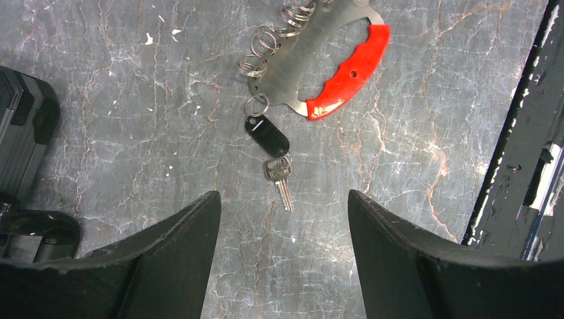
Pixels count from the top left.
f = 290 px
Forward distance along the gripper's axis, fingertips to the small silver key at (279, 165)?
86 mm
